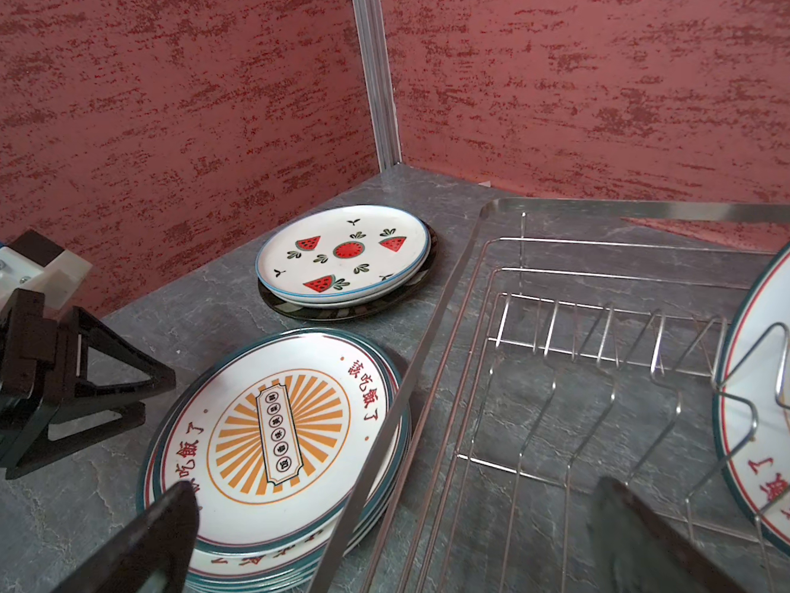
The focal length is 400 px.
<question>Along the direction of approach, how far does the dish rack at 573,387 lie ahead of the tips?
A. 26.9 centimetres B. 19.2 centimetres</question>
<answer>B.</answer>
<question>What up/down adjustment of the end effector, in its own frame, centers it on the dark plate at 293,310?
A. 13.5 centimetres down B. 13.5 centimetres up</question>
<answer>A.</answer>
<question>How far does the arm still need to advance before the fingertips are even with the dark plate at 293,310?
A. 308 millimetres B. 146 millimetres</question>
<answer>A.</answer>
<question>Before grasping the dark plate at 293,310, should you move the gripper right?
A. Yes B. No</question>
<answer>B.</answer>
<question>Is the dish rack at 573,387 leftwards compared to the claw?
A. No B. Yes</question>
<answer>A.</answer>
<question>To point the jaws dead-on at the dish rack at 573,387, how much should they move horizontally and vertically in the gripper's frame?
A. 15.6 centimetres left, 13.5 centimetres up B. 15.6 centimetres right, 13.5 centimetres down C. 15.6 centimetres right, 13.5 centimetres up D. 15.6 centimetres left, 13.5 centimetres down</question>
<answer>B.</answer>
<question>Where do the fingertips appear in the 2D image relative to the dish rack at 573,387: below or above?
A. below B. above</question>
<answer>A.</answer>
